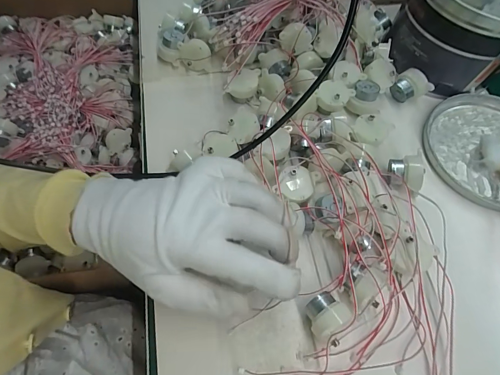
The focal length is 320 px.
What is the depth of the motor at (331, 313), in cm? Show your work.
Opposite edges: (311, 332), (348, 307)
True size ≈ 3.3 cm
Apparent size = √((348 - 311)² + (332 - 307)²) = 45 px
Depth = focal length × true size / apparent size = 320 × 3.3 / 45 = 23.5 cm
